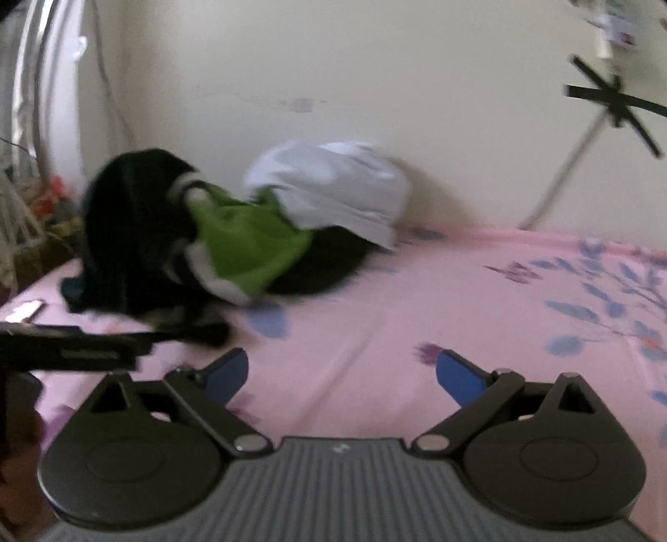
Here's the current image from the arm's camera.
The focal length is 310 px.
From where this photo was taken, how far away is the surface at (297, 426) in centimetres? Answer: About 17.0 centimetres.
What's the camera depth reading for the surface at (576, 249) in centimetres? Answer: About 37.1 centimetres.
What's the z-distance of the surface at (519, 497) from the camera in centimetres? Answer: About 3.6 centimetres.
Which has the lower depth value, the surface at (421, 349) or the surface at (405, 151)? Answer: The surface at (421, 349).
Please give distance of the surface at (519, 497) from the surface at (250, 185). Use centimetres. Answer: About 43.1 centimetres.
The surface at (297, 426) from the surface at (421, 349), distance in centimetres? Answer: About 11.1 centimetres.
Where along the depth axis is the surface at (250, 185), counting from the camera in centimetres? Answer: About 40.2 centimetres.
